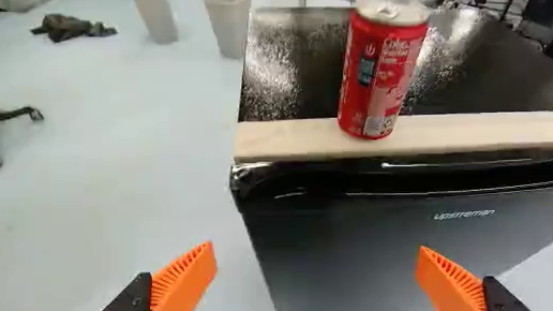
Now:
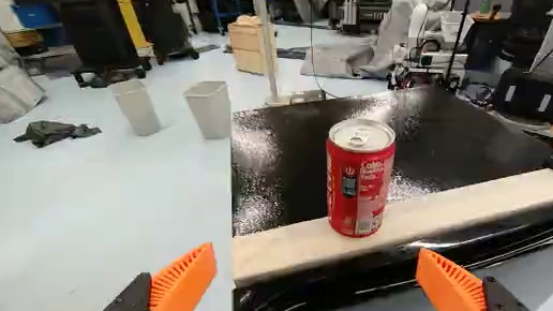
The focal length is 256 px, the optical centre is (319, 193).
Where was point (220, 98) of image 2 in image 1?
[242, 8]
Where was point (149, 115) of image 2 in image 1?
[167, 19]
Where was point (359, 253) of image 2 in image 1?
[363, 154]
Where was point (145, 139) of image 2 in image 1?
[161, 46]
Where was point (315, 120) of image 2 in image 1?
[342, 28]
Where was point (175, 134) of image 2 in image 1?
[192, 44]
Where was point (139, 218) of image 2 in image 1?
[152, 127]
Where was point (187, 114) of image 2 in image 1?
[206, 25]
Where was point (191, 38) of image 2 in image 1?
out of view
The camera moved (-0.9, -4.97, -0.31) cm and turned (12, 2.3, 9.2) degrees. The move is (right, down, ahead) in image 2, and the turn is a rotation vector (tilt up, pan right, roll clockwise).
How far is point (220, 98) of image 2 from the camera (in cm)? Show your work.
In image 1: (242, 8)
Lens distortion: small
With the camera's turn undone = (242, 8) rotated by (-12, -2.3, -9.2) degrees = (218, 91)
Disparity in y = 91 - 98 = -7 px, too small to triangulate
Depth by eye ~ 192.1 cm
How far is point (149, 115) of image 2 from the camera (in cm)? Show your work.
In image 1: (167, 19)
Lens distortion: small
With the camera's turn undone = (167, 19) rotated by (-12, -2.3, -9.2) degrees = (149, 109)
Disparity in y = 109 - 115 = -6 px, too small to triangulate
Depth by eye ~ 209.4 cm
